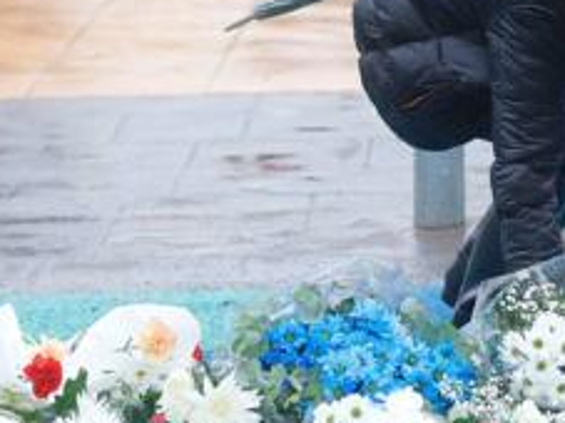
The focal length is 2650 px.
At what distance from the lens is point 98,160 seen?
8.22 metres

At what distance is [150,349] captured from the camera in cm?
532

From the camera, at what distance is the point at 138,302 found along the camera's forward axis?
21.9 ft

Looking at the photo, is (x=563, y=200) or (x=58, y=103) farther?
(x=58, y=103)

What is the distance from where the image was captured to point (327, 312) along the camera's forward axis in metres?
5.59

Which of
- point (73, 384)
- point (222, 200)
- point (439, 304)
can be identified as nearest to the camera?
point (73, 384)

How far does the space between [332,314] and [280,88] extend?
358 cm

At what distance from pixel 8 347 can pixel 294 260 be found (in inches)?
65.4

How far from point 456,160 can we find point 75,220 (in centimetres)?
112

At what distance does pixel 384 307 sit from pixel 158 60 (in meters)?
4.13

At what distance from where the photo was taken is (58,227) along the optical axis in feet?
24.6

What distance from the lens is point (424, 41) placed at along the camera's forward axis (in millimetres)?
5818

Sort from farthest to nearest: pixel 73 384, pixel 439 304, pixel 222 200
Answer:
pixel 222 200, pixel 439 304, pixel 73 384

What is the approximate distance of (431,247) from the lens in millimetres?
7137

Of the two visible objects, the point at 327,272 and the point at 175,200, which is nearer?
the point at 327,272

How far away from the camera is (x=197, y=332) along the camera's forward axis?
561cm

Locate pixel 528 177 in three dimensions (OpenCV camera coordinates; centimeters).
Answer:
(51, -7, 548)

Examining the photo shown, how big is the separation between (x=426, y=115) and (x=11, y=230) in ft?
6.30

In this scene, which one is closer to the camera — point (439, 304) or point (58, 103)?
point (439, 304)

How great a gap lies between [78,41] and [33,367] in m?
4.81

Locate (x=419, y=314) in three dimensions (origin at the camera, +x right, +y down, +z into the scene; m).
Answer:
(0.29, 0.22, 5.64)

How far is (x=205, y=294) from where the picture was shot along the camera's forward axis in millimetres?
6697

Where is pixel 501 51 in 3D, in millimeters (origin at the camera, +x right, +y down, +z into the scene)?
(452, -331, 5452)
